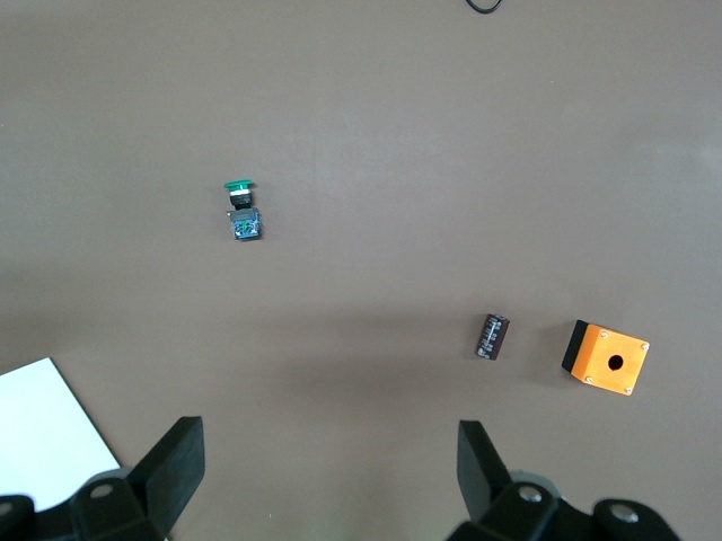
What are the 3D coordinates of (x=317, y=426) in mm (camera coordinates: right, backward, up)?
(-69, -654, -232)

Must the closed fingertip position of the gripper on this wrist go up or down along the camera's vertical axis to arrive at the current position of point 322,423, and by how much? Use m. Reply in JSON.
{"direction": "down", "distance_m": 0.167}

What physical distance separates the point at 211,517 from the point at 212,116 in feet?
1.97

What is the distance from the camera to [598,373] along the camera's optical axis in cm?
58.7

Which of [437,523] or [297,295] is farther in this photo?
[437,523]

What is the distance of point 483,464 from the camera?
11.8cm

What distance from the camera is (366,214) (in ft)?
2.04

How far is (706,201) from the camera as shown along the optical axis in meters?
0.62

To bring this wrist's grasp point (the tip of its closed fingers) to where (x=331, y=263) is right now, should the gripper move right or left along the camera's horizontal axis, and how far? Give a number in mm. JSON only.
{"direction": "left", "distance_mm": 36}

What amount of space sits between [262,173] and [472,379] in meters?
0.43

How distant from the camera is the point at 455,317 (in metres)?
0.64

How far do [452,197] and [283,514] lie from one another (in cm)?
54.3

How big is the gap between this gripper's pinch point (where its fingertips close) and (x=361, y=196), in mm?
484

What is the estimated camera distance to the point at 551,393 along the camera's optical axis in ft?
2.14

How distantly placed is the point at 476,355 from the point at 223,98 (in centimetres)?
51.4

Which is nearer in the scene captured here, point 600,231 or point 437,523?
point 600,231

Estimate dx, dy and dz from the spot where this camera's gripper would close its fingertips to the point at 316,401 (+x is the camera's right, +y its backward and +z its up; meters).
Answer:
(-0.060, -0.486, -0.133)

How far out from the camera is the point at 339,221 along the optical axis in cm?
62.2

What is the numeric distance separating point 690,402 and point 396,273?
1.613 feet

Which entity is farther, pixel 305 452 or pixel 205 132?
pixel 305 452

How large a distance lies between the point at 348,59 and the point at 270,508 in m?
0.67

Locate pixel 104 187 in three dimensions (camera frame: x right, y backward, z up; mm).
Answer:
(-367, -613, 120)

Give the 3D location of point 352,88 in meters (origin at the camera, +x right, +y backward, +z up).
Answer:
(-0.016, -0.602, 0.254)

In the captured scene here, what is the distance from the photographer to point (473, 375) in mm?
648

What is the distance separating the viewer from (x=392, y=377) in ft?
2.12
